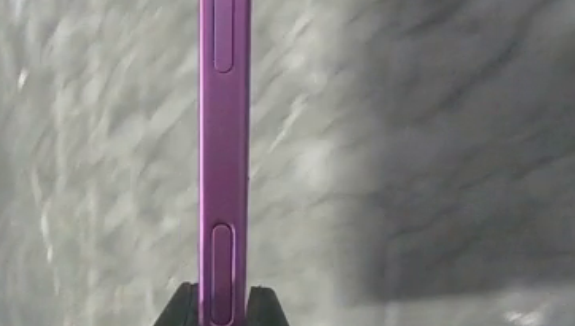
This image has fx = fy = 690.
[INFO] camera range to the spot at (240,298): 11.0 centimeters
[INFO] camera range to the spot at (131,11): 25.9 centimeters
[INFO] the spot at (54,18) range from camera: 29.9 centimeters
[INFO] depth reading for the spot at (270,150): 21.4 centimeters
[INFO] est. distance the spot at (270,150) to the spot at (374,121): 4.0 centimeters
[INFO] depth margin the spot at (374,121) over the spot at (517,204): 2.6 centimeters
